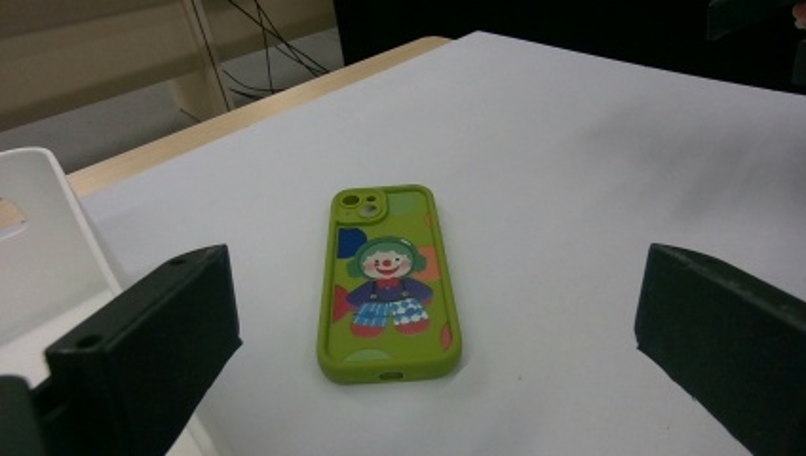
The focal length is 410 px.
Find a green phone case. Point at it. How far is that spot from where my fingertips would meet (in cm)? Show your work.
Where the fingertips would meet: pixel (437, 256), depth ≈ 11.4 cm
Green phone case: pixel (390, 335), depth ≈ 22.0 cm
Ahead = object depth - fingertip depth = 22.0 - 11.4 = 10.6 cm
Right of the fingertips ≈ -1.6 cm
Down from the fingertips ≈ 4.9 cm
Straight-line distance = √(ahead² + right² + down²) = √(10.6² + (-1.6)² + 4.9²) = 11.8 cm
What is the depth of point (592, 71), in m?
0.492
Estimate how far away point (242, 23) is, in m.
1.601
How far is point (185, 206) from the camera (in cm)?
34.2
